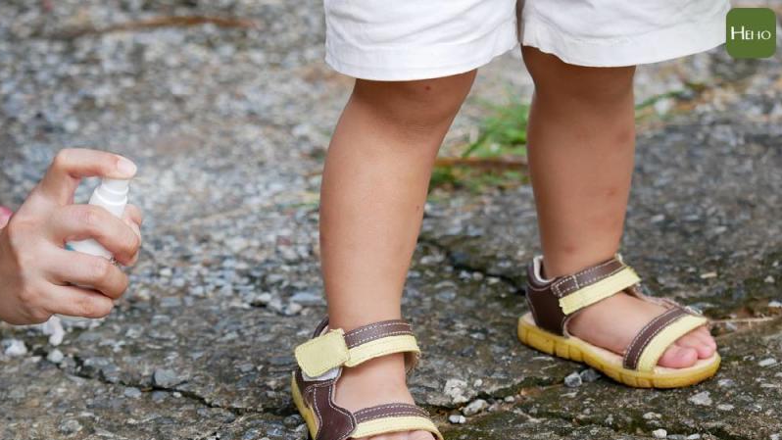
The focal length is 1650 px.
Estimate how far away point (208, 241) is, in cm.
134.9
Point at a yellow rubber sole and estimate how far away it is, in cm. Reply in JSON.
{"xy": [612, 359], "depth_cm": 108.2}
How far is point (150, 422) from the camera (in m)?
1.060
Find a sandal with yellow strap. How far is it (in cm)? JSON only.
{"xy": [609, 363], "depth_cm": 108.1}
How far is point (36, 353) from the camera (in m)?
1.168
